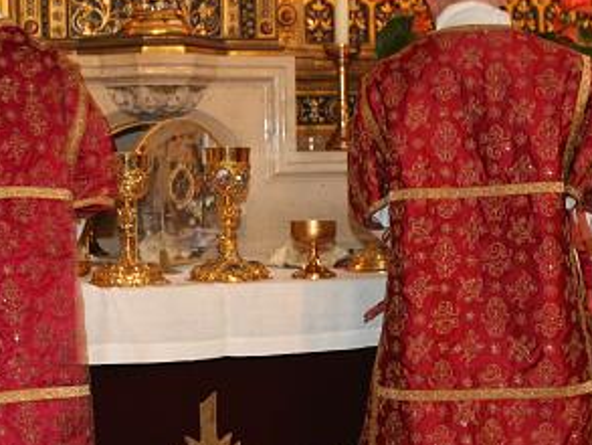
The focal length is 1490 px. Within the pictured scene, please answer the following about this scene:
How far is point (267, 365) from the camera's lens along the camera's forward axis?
4461 millimetres

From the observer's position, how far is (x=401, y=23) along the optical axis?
5660 mm

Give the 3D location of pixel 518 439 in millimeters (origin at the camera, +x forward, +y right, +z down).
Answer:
(3903, 578, 566)

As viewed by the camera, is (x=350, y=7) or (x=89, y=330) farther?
(x=350, y=7)

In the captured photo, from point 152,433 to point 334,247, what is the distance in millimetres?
1215

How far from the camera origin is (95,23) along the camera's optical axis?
227 inches

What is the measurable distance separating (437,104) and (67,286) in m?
1.07

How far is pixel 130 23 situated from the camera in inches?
210

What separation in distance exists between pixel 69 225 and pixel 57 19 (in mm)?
2143

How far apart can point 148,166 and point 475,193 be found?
1073 millimetres

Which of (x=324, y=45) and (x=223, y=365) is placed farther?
(x=324, y=45)

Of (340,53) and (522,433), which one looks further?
(340,53)

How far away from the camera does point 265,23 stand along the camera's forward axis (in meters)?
5.95

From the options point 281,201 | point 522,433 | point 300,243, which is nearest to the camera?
point 522,433

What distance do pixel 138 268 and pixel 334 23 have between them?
2007 millimetres

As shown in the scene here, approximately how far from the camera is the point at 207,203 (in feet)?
17.1

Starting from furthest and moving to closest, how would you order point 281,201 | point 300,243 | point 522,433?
point 281,201, point 300,243, point 522,433

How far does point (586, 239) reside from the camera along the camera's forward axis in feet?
13.9

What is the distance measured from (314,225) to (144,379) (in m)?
0.71

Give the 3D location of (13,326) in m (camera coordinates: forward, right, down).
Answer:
(3.60, -0.68, 0.25)

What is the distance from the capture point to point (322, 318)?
4.40 meters

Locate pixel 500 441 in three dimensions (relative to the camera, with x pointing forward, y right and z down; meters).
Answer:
(3.90, 0.53, 0.57)

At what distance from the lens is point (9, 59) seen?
11.9ft
